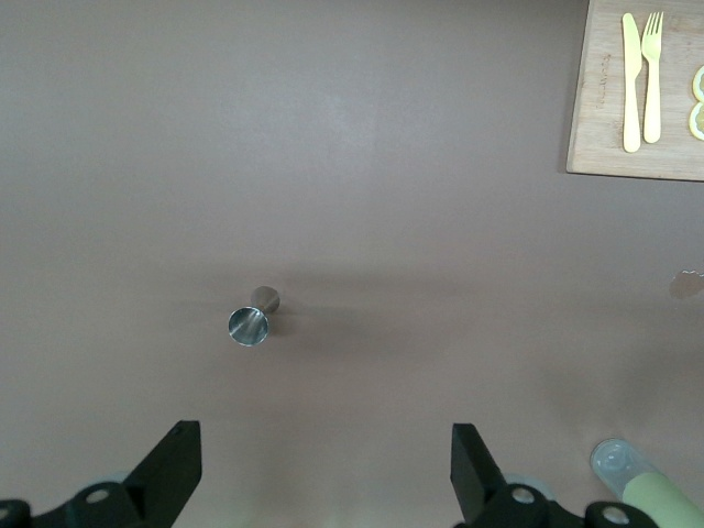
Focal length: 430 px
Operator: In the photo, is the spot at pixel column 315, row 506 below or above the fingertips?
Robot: Below
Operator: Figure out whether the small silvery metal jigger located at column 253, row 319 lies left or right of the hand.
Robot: Left
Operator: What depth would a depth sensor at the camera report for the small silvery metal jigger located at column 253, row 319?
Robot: 51 centimeters
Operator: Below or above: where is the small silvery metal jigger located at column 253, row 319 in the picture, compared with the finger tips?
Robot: Above
